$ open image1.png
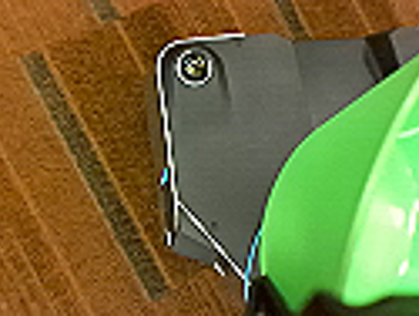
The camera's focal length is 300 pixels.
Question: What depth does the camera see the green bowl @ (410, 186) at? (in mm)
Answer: 171

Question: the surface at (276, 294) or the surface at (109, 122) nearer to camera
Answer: surface at (276, 294)

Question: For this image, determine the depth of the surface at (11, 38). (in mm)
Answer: 697

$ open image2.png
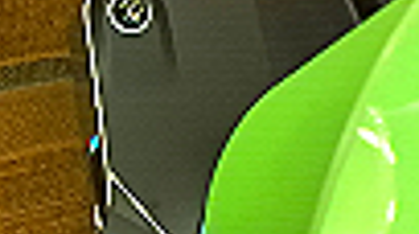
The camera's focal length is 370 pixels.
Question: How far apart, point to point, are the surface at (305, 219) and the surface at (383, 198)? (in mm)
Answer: 96

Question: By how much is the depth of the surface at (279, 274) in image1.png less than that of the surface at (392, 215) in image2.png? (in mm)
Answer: 52

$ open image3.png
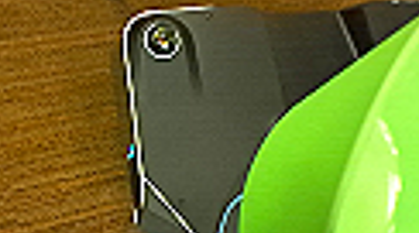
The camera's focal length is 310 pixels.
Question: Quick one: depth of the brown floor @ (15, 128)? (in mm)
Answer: 659

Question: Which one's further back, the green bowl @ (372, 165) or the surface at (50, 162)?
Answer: surface at (50, 162)

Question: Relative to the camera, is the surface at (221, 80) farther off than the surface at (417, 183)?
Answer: yes

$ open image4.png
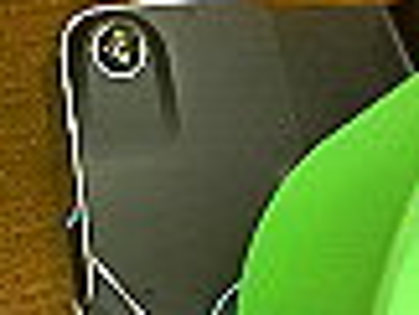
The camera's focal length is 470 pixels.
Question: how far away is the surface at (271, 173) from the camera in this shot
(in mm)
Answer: 468

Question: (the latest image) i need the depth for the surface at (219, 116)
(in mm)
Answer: 473

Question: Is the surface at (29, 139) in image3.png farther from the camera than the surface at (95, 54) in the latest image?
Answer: yes

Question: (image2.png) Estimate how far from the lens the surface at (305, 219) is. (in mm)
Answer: 101

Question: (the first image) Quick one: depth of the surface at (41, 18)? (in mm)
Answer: 711

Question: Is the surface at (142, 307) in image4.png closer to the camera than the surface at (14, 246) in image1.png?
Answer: yes

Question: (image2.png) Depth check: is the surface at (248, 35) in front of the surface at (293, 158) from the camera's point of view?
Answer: no

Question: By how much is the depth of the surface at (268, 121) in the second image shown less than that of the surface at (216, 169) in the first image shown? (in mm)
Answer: 300

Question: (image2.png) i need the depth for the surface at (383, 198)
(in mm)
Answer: 181

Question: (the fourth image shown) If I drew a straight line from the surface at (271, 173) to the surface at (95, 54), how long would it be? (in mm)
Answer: 208

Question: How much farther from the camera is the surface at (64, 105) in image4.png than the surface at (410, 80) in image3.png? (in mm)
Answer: 284

